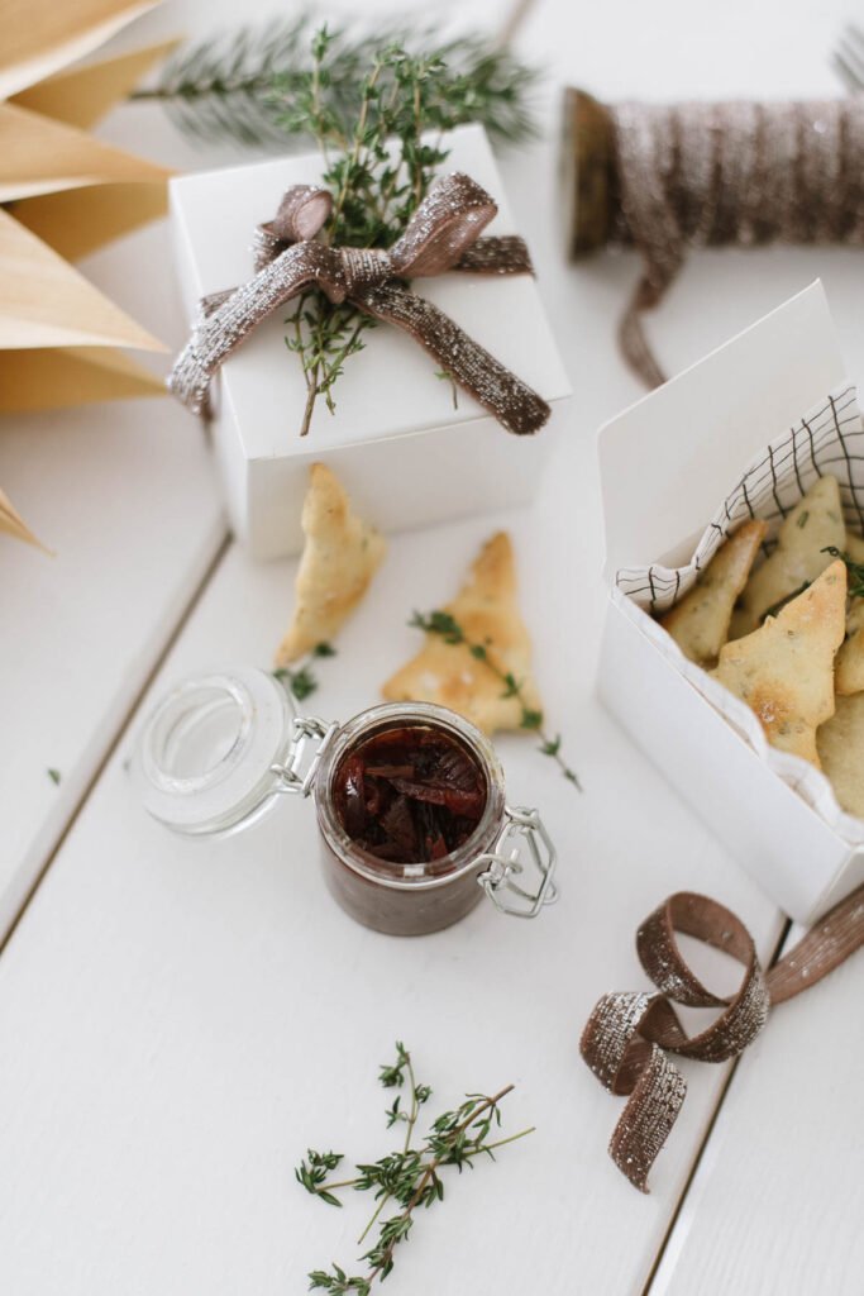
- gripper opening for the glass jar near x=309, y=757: 2.1 in
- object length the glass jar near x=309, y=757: 5.0 in
